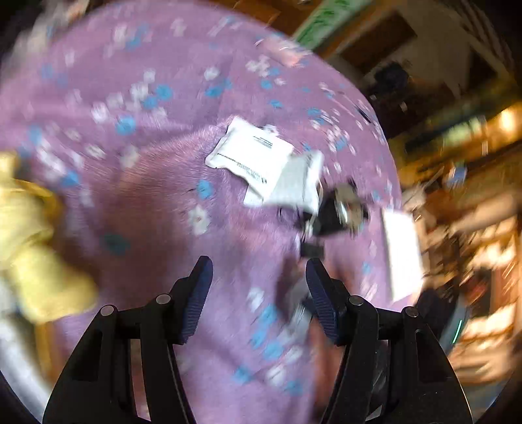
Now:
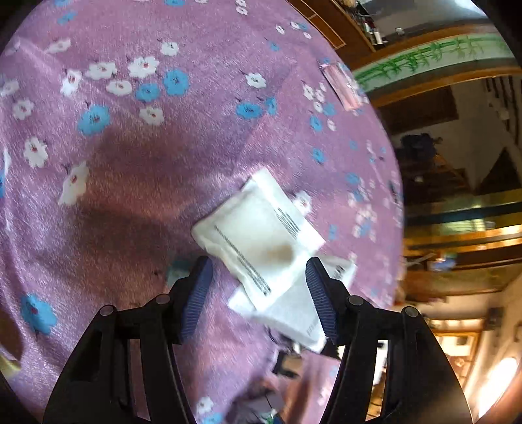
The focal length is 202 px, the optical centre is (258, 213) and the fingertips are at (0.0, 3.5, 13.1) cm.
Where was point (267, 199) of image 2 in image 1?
[245, 132]
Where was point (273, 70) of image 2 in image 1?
[220, 62]
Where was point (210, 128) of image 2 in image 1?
[195, 108]
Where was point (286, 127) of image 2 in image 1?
[243, 93]
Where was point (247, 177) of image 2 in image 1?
[227, 124]
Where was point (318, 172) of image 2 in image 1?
[279, 112]
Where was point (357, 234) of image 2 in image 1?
[333, 148]
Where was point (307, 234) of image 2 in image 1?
[279, 144]
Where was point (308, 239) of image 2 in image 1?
[280, 147]
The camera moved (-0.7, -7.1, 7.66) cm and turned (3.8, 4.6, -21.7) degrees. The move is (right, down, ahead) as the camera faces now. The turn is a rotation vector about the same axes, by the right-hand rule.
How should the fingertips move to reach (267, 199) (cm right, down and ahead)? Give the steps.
Same point in image 1: (245, 132)
Lens distortion: too large to triangulate
Depth ≈ 14.2 cm
Right of the camera = (x − centre x) × depth ÷ focal length = (267 − 258) × 14.2 ÷ 202 = 0.6 cm
Down from the camera = (y − centre y) × depth ÷ focal length = (199 − 213) × 14.2 ÷ 202 = -1.0 cm
Offset = (right, down, depth) − fingertips = (0.6, -1.0, 14.2) − (0.0, 3.5, 13.1) = (0.6, -4.5, 1.1) cm
Would closing now pinch that exact spot? no
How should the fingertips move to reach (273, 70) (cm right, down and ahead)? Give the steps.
Same point in image 1: (220, 62)
Lens distortion: too large to triangulate
Depth ≈ 19.5 cm
Right of the camera ≈ 1.7 cm
Down from the camera ≈ -16.9 cm
Offset = (right, down, depth) − fingertips = (1.7, -16.9, 19.5) − (0.0, 3.5, 13.1) = (1.7, -20.4, 6.4) cm
Would closing now pinch that exact spot? no
